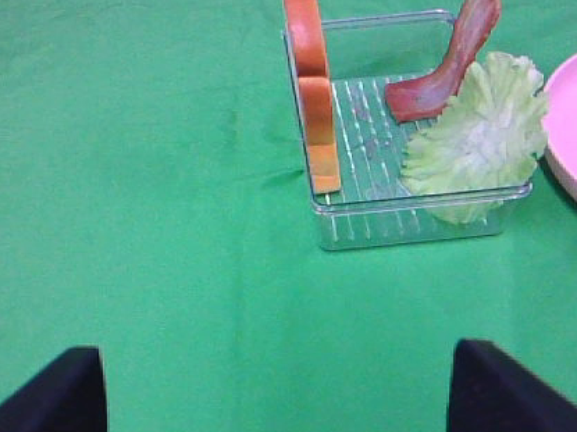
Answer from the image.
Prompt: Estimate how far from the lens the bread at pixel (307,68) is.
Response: 39.9 centimeters, roughly.

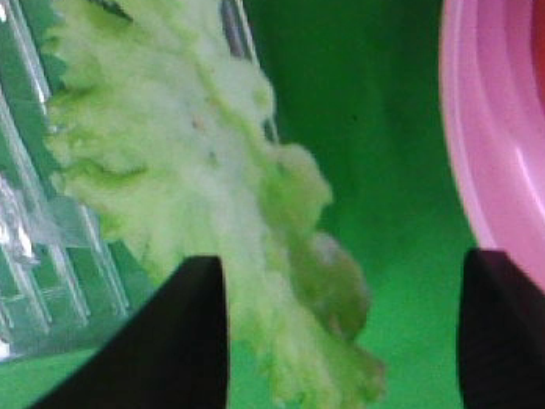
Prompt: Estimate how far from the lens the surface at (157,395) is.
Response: 8.4 centimeters, roughly.

